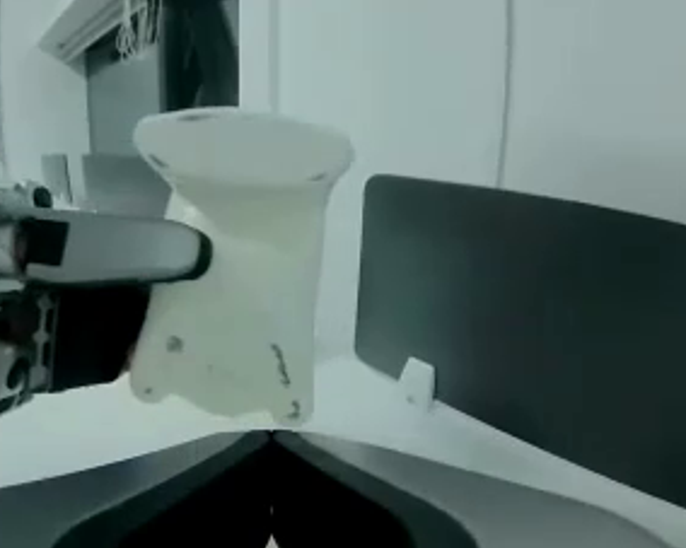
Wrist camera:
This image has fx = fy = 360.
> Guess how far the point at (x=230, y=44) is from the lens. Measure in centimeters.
approx. 116.7 centimeters
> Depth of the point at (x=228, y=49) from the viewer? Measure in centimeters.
approx. 118.1 centimeters
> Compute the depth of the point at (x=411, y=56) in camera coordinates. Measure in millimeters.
approx. 527 millimeters
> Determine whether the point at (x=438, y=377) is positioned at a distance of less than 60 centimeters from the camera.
yes
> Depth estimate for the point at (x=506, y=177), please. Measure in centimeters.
approx. 51.6 centimeters
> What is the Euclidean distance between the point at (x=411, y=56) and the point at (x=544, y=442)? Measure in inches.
approx. 21.7 inches
